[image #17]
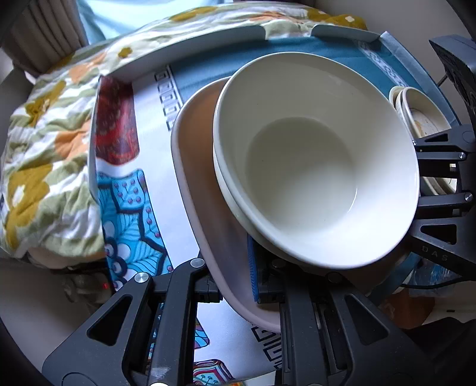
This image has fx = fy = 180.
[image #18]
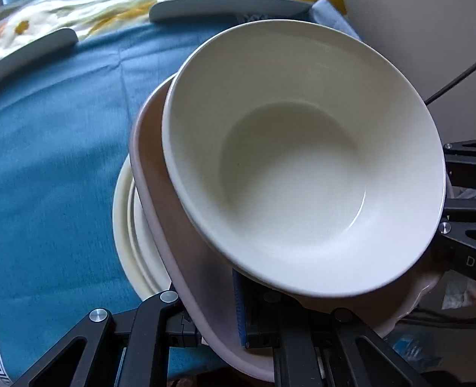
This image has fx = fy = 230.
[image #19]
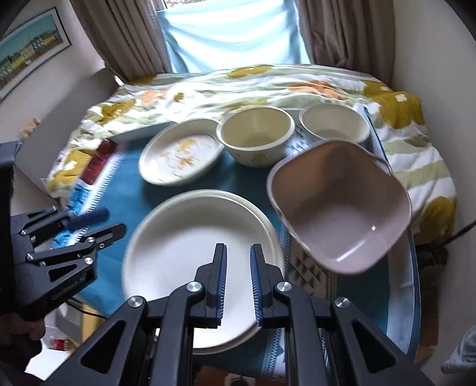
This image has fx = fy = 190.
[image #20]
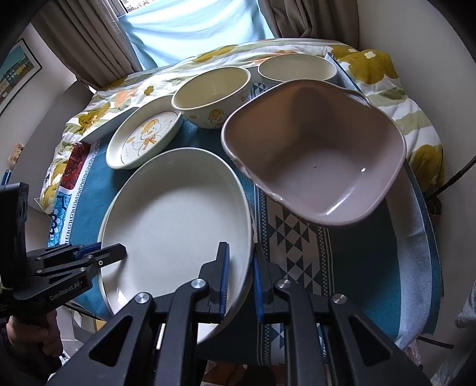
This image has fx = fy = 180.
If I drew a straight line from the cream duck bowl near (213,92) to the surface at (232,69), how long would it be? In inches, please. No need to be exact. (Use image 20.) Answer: 2 inches.
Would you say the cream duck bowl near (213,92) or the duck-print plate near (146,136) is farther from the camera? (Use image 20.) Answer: The duck-print plate.
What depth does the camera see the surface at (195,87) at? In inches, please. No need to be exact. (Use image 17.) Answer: 8 inches.
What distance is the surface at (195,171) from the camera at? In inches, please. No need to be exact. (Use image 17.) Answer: 3 inches.
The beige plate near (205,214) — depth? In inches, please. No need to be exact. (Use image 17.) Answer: 3 inches.
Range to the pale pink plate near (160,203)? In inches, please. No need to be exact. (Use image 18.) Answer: 3 inches.
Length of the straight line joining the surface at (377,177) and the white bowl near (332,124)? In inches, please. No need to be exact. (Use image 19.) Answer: 6 inches.
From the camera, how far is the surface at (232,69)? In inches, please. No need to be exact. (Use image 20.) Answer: 9 inches.
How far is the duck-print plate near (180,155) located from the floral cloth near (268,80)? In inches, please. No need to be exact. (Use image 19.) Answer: 30 inches.
